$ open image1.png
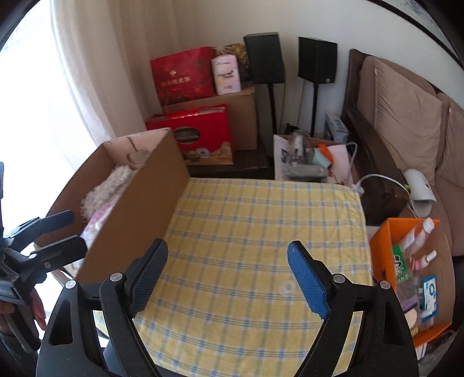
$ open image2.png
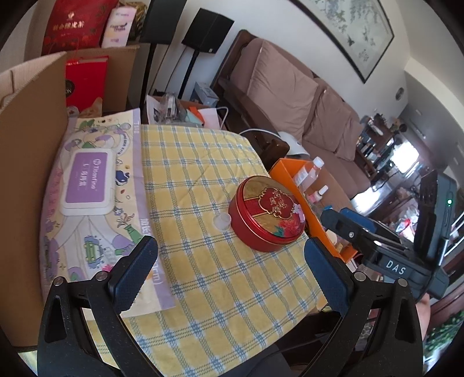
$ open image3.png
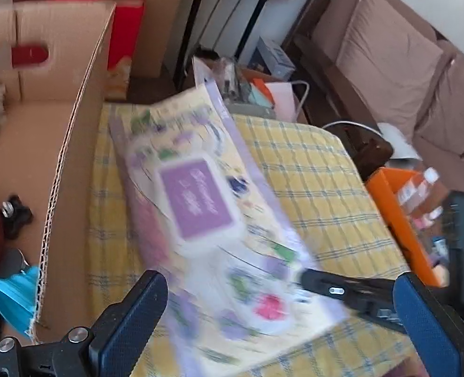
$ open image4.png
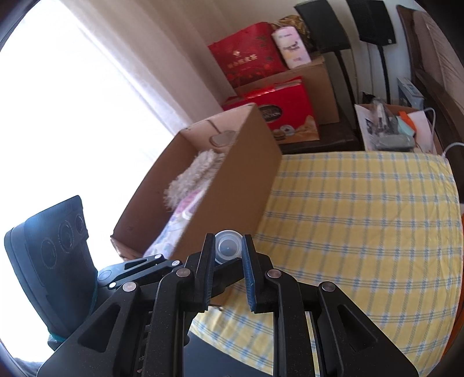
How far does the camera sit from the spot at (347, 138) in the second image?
1.472 m
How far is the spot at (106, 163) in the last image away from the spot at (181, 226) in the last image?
0.307 m
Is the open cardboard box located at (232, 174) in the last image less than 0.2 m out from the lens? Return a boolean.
false
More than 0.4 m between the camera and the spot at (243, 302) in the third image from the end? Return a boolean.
false
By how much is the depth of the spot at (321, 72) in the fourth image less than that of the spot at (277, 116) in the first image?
0.417 m
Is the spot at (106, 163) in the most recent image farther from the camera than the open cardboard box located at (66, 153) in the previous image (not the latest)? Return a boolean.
true
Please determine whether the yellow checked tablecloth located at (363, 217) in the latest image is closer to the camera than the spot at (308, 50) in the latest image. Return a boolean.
true
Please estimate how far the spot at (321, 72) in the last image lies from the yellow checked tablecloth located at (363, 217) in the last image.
0.513 m
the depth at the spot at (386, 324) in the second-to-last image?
0.136 m
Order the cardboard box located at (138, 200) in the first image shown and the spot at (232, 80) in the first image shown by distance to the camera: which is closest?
the cardboard box located at (138, 200) in the first image shown
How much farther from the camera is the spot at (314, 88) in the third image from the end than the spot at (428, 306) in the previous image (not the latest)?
0.918 m
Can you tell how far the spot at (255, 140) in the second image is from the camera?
0.589 m
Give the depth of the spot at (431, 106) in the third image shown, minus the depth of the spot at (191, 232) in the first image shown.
0.801 m
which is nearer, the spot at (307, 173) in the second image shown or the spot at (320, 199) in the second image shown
the spot at (307, 173) in the second image shown
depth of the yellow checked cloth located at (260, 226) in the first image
0.316 m
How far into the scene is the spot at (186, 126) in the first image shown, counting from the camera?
0.597 m
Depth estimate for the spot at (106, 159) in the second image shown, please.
0.188 m
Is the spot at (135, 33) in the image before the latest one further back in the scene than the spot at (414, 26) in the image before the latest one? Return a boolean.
false
